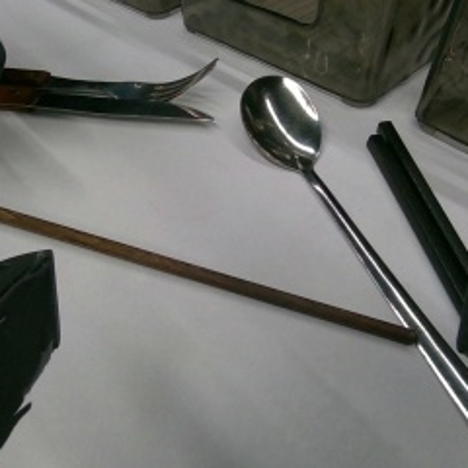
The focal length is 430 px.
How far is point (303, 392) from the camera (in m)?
0.128
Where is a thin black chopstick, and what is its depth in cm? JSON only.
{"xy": [437, 234], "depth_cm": 15.7}
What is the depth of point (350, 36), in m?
0.197
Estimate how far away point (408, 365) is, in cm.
13.0
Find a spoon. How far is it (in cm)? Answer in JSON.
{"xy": [279, 112], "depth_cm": 19.5}
